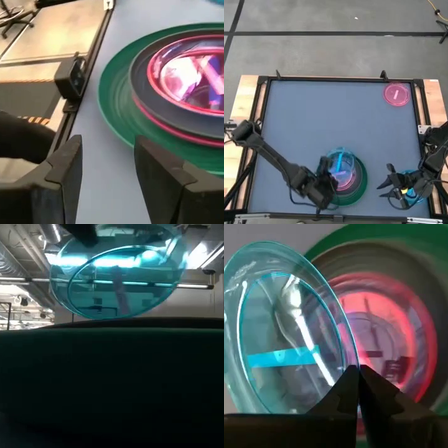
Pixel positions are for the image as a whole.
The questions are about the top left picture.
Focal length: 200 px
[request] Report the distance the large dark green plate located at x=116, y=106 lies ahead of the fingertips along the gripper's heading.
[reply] Approx. 15.5 cm.
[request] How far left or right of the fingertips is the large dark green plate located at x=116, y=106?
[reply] 2.3 cm right.
